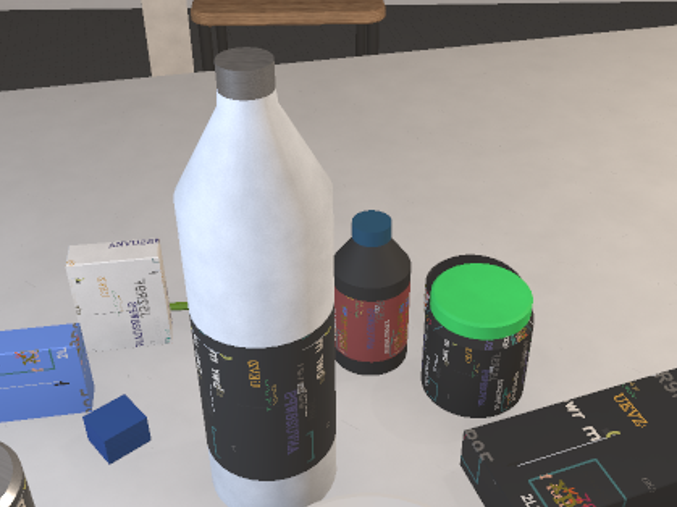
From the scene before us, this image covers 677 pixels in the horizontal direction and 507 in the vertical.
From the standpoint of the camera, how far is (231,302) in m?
0.47

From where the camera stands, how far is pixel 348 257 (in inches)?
25.51

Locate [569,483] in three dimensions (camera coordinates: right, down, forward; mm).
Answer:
(150, 149, 559)

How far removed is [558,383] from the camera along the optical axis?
68.4 centimetres

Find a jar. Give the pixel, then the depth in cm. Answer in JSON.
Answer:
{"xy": [477, 339], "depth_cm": 60.8}

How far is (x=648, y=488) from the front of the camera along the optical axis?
0.56 meters

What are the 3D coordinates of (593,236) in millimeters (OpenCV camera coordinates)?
(253, -17, 846)

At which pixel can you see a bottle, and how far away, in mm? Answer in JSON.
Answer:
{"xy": [260, 296], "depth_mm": 471}

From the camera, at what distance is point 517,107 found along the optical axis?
1.07m

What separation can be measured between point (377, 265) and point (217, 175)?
220mm

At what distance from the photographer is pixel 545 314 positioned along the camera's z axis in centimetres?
75.2

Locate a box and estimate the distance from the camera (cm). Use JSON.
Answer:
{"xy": [120, 294], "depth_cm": 68.9}

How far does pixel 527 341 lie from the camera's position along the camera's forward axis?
2.044 ft

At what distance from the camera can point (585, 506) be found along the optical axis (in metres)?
0.55

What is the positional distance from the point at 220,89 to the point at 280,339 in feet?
0.48
